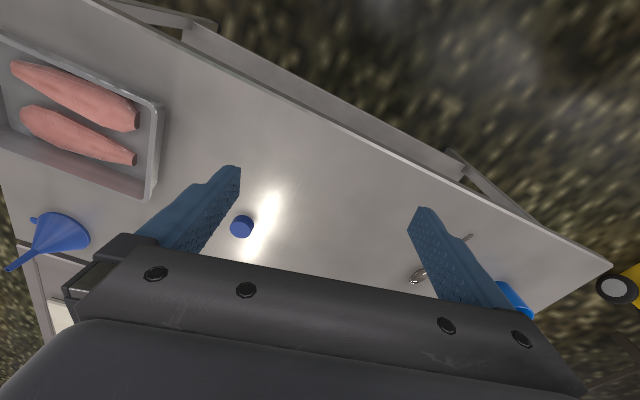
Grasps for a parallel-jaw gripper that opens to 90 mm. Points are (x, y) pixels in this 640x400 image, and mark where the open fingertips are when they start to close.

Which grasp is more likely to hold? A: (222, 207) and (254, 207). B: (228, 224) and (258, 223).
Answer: B

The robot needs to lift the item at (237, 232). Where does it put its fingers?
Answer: [[228, 217], [256, 230]]

